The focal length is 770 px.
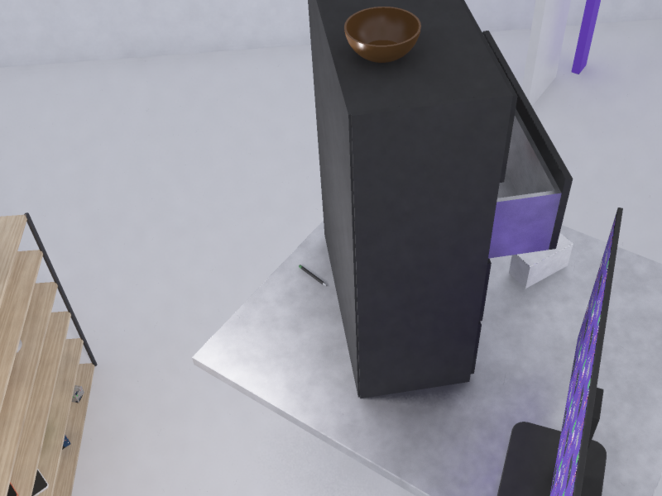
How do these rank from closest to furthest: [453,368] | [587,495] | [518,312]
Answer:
[587,495]
[453,368]
[518,312]

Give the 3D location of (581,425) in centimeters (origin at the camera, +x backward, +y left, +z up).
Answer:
(-99.9, -32.5, -23.1)

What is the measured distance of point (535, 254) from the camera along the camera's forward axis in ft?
5.385

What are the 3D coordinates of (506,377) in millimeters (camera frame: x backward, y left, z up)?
(-1514, -345, -255)

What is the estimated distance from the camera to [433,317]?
1346 millimetres

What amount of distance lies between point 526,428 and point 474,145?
613 millimetres

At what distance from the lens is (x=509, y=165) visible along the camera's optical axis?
4.589 feet

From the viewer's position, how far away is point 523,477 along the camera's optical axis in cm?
135.7

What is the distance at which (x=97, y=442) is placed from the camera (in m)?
2.423

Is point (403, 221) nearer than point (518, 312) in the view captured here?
Yes

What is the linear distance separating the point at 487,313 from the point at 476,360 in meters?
0.174

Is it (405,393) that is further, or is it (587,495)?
(405,393)

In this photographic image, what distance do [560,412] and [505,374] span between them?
128 millimetres

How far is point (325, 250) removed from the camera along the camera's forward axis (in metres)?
1.777

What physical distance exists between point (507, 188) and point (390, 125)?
435 millimetres

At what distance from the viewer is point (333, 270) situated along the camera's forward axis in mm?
1671

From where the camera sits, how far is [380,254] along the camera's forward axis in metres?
1.208
